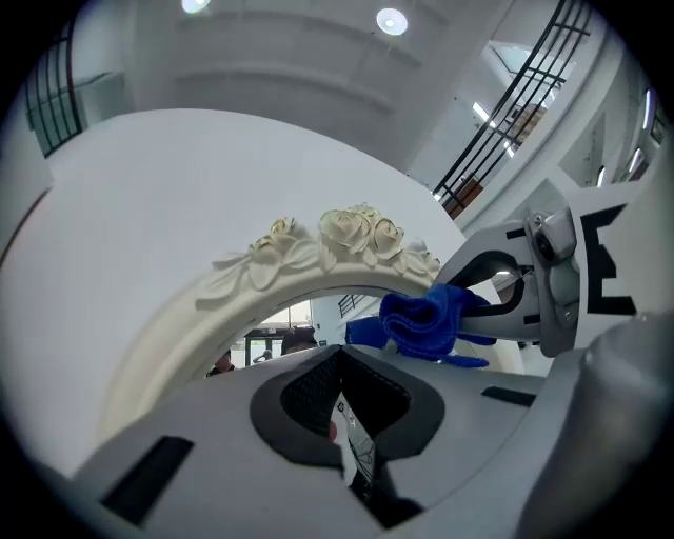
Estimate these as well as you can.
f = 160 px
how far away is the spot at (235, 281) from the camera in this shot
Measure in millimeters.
Looks like 108 millimetres.
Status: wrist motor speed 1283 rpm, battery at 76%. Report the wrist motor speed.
1283 rpm
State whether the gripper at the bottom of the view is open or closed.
Closed, or nearly so
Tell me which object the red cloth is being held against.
The cloth is blue, not red, and it's held near an ornate cream mirror frame.
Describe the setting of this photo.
It's a bright indoor space with white walls, ceiling lights and dark metal railings on an upper level.
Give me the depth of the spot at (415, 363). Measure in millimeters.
Close to 69 millimetres.
